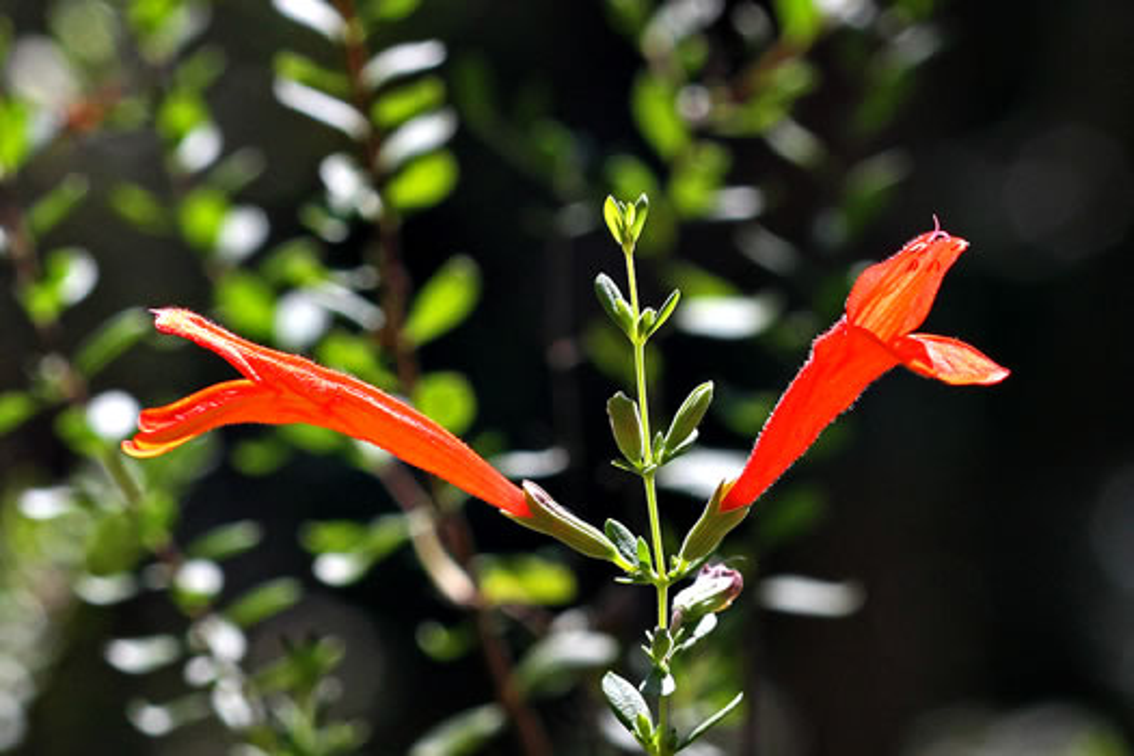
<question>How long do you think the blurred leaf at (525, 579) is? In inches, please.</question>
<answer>~0.4 inches</answer>
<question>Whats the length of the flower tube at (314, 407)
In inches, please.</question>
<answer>~1.3 inches</answer>
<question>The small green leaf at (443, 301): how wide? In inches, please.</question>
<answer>~0.2 inches</answer>
